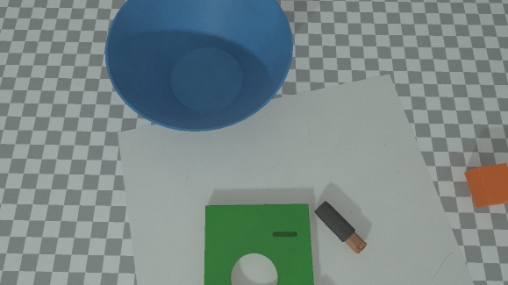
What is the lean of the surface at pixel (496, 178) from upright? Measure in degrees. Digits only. 90
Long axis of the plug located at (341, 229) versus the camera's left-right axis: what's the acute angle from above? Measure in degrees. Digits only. 47
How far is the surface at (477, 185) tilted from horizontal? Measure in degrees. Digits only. 90
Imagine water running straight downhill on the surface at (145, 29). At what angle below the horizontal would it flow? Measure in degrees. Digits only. 57
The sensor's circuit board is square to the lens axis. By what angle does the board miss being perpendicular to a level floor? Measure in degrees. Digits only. 72
